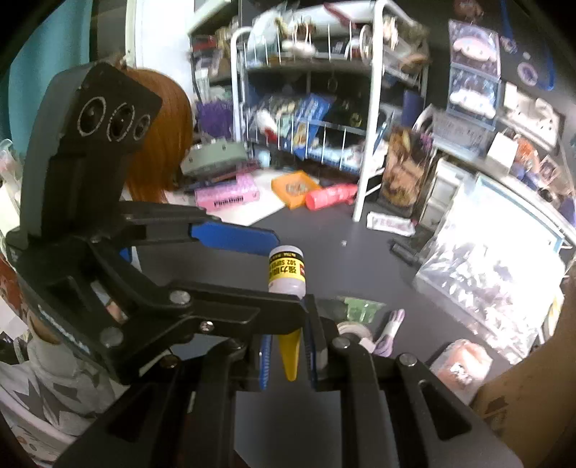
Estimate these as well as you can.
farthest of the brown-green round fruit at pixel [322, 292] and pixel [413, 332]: Not in view
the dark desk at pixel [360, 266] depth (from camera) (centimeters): 27.3
